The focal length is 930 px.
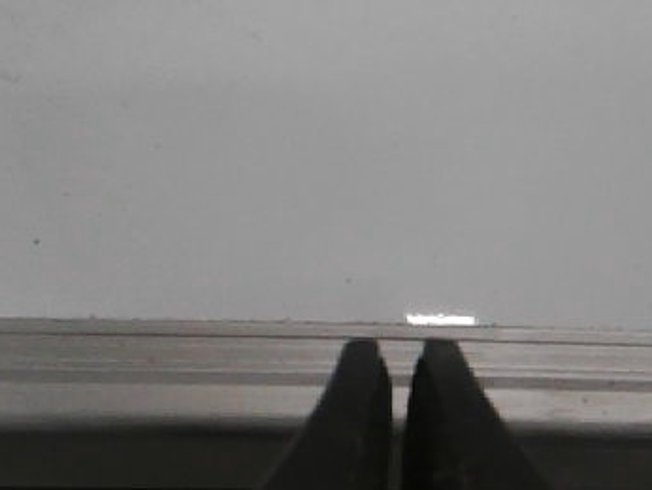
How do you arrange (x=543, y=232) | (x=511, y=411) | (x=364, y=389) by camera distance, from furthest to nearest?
(x=543, y=232) → (x=511, y=411) → (x=364, y=389)

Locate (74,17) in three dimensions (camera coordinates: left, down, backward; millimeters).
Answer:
(46, -42, -172)

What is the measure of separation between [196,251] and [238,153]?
0.063 feet

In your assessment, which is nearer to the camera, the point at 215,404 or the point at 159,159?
the point at 215,404

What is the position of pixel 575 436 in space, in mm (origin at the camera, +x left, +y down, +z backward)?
(-37, 28, -140)

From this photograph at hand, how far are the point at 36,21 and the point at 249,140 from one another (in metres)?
0.04

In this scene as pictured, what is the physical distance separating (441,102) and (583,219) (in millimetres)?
34

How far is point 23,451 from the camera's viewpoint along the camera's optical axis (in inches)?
5.48

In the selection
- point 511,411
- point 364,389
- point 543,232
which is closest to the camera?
point 364,389

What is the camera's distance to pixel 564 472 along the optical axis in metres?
0.14

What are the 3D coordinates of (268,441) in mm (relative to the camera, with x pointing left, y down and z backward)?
(8, 28, -138)

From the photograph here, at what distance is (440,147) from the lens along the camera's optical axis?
17.1 centimetres

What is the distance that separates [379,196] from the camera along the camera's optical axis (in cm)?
17.1

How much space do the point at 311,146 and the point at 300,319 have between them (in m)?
0.03

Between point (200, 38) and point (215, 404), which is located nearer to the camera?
point (215, 404)

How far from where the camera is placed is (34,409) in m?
0.14

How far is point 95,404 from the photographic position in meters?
0.14

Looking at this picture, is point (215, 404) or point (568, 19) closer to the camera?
point (215, 404)

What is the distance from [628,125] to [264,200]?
69 millimetres

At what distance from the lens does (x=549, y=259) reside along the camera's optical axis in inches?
6.69

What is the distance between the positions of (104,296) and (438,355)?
0.270 ft

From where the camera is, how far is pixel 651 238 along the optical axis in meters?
0.17

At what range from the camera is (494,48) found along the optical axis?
171 mm
